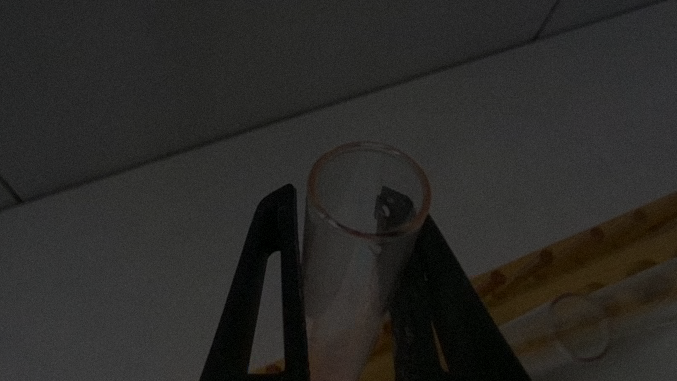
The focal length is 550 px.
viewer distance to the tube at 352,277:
4.1 in.
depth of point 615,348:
13.3 in.
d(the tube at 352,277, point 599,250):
8.9 in.
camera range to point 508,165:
15.3 in.
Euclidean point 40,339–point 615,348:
13.4 in.
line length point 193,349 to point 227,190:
4.1 in.
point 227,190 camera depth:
14.0 in.
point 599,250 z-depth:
11.4 in.
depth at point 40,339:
11.7 in.
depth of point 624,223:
11.6 in.
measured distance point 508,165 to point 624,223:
4.2 in.
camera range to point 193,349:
12.0 in.
